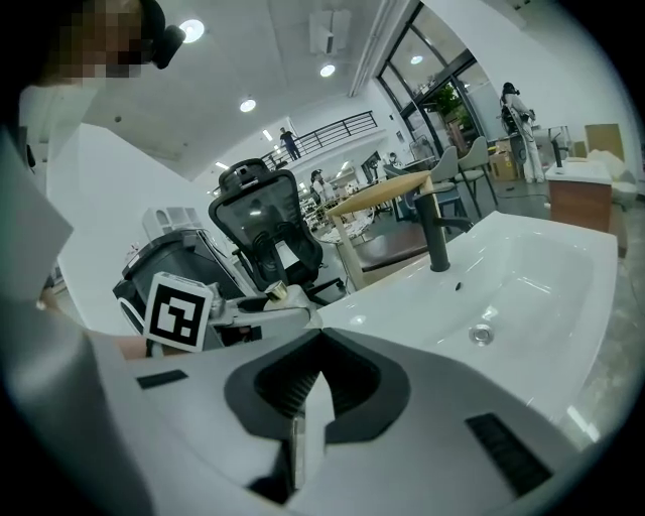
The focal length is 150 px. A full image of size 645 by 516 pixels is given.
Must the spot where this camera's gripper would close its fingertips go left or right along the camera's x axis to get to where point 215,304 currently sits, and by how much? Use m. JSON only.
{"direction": "left", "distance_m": 0.119}

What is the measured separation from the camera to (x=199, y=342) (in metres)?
0.11

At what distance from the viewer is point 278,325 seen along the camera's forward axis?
0.565 feet

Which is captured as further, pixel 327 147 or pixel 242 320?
pixel 327 147

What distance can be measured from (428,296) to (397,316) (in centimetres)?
7.9

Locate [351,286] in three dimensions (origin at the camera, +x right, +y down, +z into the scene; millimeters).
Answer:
(251, 287, 1321)

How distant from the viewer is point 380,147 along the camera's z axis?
4849 millimetres

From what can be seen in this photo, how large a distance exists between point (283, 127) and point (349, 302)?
248.50 inches

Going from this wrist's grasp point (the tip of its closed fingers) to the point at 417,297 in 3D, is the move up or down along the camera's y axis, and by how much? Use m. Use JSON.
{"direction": "down", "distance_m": 0.037}

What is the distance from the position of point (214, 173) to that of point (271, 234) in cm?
588.1

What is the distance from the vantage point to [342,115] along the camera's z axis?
4.27 meters

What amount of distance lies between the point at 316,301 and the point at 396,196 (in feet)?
3.07

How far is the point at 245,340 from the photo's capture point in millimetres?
156

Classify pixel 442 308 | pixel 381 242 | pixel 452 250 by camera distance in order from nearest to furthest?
1. pixel 442 308
2. pixel 452 250
3. pixel 381 242

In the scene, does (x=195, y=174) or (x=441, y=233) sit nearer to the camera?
(x=441, y=233)

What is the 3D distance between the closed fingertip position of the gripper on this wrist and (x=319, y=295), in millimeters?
1318

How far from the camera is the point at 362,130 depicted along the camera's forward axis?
14.233ft

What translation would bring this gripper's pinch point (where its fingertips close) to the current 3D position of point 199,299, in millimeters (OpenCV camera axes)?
(-114, -9, 15)

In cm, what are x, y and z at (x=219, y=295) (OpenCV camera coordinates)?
(-13.4, 5.4, 17.2)

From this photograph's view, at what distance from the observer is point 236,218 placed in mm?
759

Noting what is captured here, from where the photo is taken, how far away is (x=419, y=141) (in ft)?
11.20

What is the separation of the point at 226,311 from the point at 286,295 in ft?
0.29

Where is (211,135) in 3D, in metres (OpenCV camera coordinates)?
(-3.639, -3.879, 3.523)

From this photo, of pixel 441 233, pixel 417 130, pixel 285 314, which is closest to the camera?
pixel 285 314

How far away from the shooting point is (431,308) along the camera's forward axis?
9.57 inches

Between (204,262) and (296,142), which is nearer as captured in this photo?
(204,262)

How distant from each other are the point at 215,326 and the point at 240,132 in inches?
245.05
